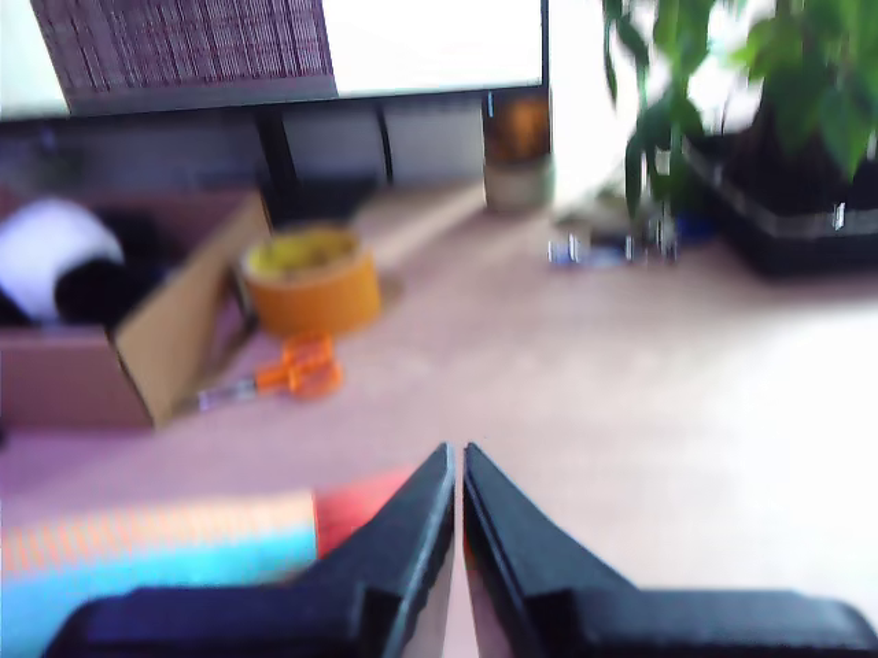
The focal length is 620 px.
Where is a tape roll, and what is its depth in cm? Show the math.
Location: (309, 280)
Opposite edges: (249, 292), (376, 274)
Size in pixels = √((376 - 249)² + (292 - 274)²) = 128 px
Actual size ≈ 8.5 cm
Distance from the camera = focal length × actual size / size in pixels = 620 × 8.5 / 128 = 41.2 cm
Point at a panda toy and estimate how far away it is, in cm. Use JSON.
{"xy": [77, 266], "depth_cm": 40.2}
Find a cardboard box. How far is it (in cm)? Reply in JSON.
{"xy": [69, 377], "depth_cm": 33.4}
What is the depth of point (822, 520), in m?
0.27
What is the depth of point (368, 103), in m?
0.49
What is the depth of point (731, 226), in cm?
45.8
